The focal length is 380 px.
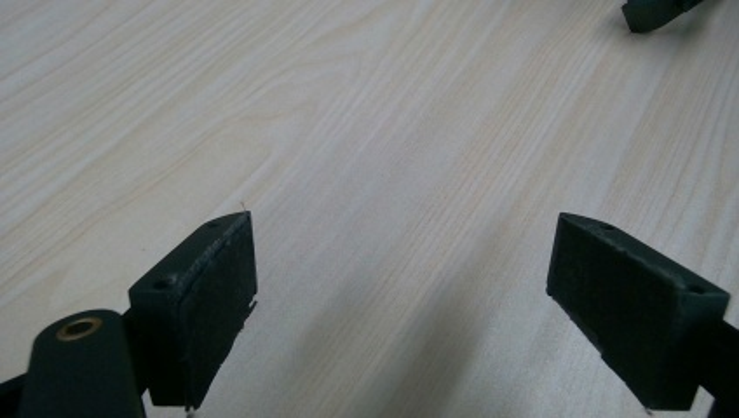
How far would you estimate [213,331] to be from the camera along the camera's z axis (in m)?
0.07

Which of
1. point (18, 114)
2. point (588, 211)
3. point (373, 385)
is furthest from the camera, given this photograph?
point (18, 114)

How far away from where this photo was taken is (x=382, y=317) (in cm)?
13.3

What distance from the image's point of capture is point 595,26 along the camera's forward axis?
195 mm

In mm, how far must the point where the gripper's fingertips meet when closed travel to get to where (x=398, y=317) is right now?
36

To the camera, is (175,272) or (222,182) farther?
(222,182)

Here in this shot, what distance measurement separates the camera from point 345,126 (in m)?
0.17

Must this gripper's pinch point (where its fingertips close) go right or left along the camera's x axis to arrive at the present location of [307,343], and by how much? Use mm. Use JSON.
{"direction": "left", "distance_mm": 31}

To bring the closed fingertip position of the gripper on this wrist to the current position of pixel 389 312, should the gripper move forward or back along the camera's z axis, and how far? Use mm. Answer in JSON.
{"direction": "forward", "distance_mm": 20}

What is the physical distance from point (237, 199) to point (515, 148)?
0.388ft

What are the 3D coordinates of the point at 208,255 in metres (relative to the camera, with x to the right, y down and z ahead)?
(-0.032, 0.009, 0.074)

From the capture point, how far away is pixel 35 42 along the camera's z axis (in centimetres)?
19.5

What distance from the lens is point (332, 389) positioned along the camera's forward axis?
0.403ft

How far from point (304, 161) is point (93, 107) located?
10.6 centimetres

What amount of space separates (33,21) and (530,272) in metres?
0.28

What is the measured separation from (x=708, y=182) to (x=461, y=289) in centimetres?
11.4

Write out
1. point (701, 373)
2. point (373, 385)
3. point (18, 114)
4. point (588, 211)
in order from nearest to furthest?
point (701, 373), point (373, 385), point (588, 211), point (18, 114)

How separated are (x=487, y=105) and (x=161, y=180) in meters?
0.15

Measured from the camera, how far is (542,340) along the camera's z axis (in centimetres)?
12.8

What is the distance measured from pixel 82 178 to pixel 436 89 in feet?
0.52

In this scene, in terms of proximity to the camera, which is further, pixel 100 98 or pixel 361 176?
pixel 100 98

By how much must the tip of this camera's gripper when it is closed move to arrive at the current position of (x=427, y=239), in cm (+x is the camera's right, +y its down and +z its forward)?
(1.3, 0.4, 3.1)

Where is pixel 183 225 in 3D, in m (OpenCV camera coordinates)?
(-0.073, 0.006, 0.149)

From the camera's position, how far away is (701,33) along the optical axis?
19.1 centimetres

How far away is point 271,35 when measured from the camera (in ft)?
0.64

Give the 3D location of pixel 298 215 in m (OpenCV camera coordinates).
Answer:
(-0.028, 0.002, 0.150)
